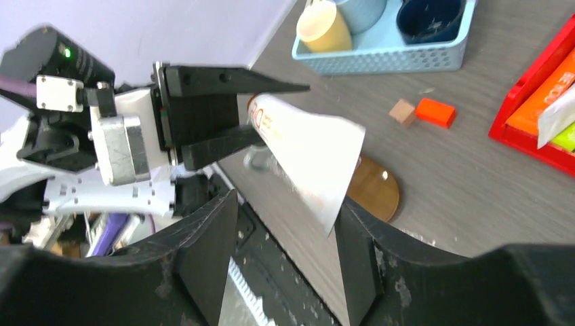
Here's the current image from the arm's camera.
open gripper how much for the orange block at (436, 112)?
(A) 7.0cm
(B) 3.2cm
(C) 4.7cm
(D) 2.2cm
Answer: B
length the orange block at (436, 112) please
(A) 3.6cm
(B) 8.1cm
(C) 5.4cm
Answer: C
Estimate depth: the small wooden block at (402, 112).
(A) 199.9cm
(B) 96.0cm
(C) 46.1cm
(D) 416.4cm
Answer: C
